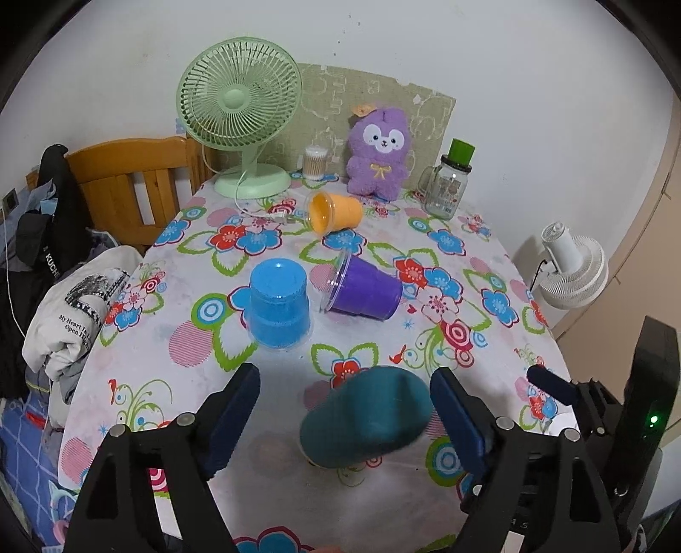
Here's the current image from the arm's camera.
Input: What depth does the camera see the purple cup at pixel <364, 289> at?
Output: about 284 millimetres
Input: What depth does the camera see the wooden chair at pixel <132, 183> at?
Output: about 547 millimetres
Input: What depth does the camera see the orange cup at pixel <336, 212> at?
Output: about 389 millimetres
